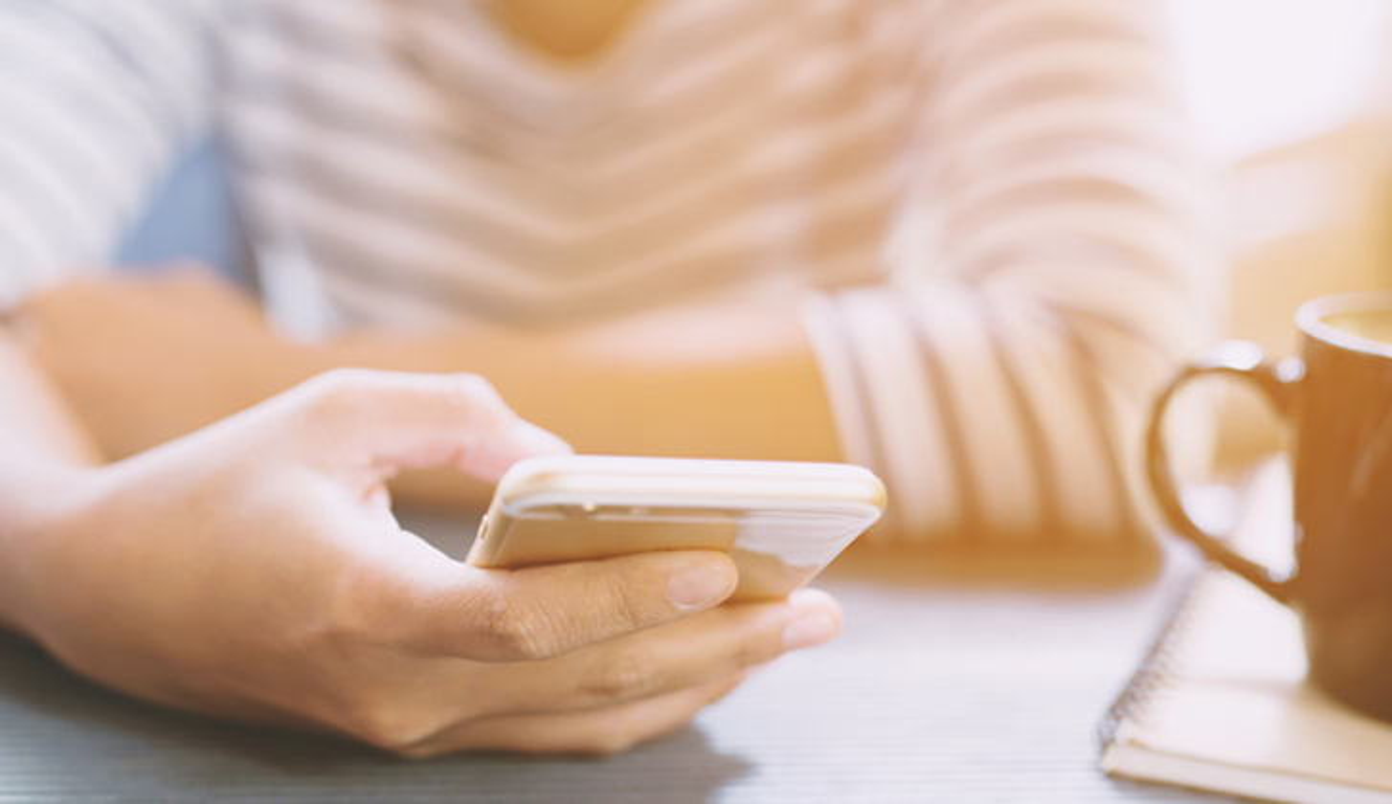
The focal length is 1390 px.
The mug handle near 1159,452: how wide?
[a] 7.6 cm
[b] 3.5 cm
b
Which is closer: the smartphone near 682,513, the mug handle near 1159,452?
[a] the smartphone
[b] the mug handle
a
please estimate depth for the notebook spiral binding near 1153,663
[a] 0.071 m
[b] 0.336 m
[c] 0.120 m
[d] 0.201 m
b
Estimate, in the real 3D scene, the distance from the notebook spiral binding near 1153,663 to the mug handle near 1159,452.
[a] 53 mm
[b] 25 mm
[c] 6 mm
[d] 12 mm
a
